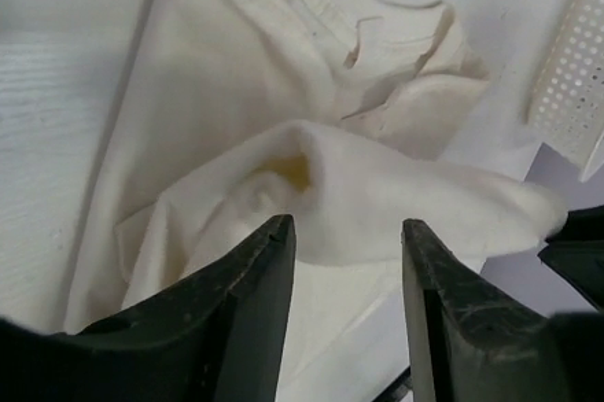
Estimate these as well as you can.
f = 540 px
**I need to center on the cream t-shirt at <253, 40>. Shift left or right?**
My answer: left.

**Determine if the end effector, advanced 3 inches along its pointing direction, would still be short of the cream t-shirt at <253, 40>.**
yes

